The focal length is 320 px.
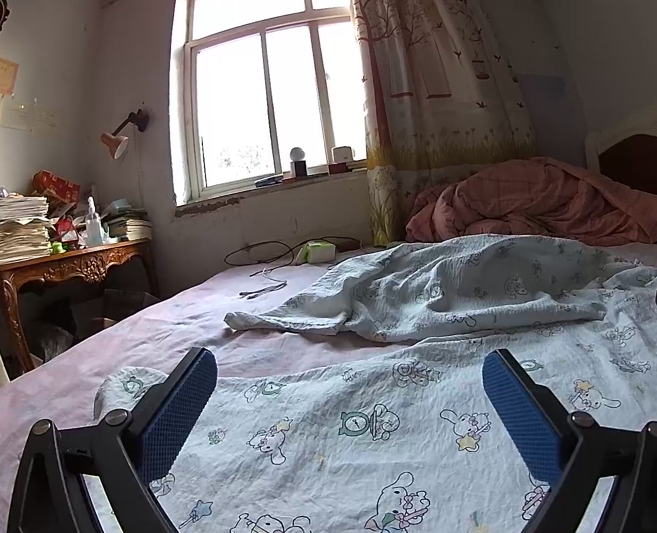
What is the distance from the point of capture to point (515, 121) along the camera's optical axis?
117.6cm

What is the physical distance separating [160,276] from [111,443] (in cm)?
160.7

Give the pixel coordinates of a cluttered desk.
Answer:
[67,265]

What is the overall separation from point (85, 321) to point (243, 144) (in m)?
1.17

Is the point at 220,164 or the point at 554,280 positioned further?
the point at 220,164

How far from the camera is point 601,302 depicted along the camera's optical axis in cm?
33.5

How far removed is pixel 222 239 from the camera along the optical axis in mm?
1406

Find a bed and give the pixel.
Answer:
(185, 306)

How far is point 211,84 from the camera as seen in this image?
4.847ft

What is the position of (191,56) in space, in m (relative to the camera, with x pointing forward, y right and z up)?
(1.429, -0.826, 1.221)

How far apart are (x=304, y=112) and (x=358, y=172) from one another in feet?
1.59

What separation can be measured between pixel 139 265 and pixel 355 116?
129.3 cm

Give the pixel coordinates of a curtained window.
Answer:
(267,106)

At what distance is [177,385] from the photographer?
0.08 metres

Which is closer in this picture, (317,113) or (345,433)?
(345,433)

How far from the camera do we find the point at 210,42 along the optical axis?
141.1cm

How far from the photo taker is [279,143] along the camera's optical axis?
1.50 metres

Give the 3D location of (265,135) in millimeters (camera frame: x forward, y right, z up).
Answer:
(1502, -328, 671)

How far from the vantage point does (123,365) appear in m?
0.40

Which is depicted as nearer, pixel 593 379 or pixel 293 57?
pixel 593 379
